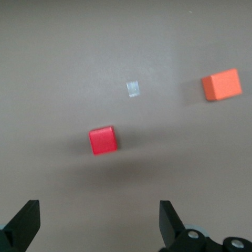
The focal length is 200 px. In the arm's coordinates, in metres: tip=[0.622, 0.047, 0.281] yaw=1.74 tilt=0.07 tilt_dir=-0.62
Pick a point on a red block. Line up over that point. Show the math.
Red block: pixel (103, 140)
Spot straight below the gripper: (113, 142)
Error right in the picture: about -0.022 m
Error up in the picture: about 0.004 m
Picture right, in the arm's axes = (cos(yaw), sin(yaw)) = (cos(1.74), sin(1.74)) = (-0.168, 0.986)
Picture up, in the arm's axes = (-sin(yaw), cos(yaw)) = (-0.986, -0.168)
Move = error right * picture right + error up * picture up = -0.022 * (-0.168, 0.986) + 0.004 * (-0.986, -0.168) = (0.000, -0.022) m
Goal = tip + move = (0.622, 0.047) + (0.000, -0.022) = (0.622, 0.025) m
Length of the move = sqrt(0.000^2 + (-0.022)^2) = 0.022 m
Already lined up (within 0.02 m)? 0.022 >= 0.02, so no
